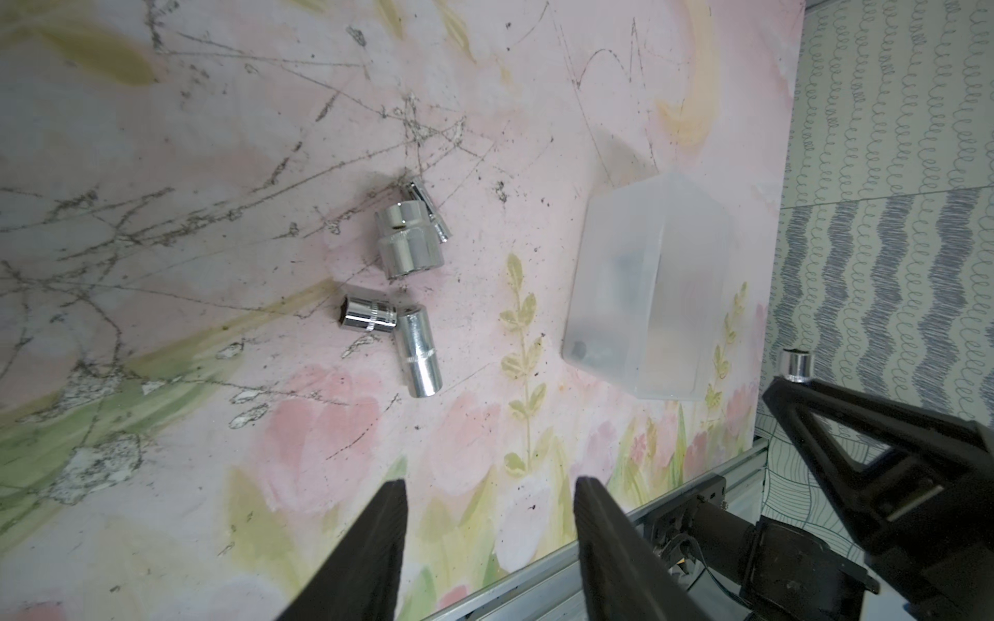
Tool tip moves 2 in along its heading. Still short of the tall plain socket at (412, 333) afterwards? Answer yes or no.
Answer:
Yes.
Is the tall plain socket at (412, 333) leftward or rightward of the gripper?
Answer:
Left.
